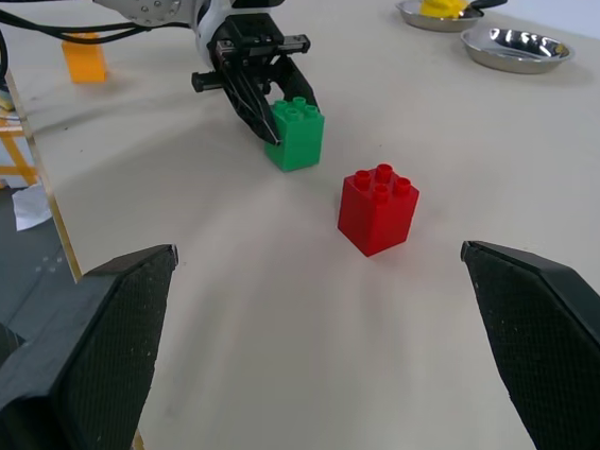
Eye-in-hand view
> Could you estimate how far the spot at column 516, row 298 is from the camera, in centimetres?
The camera is 8.0 centimetres from the spot at column 516, row 298.
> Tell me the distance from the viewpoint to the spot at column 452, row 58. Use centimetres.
Depth: 53.4 centimetres.
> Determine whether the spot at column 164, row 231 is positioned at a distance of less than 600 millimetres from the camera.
Yes.
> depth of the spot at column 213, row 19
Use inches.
Somewhere near 12.2 inches.
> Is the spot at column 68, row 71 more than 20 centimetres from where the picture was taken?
Yes.
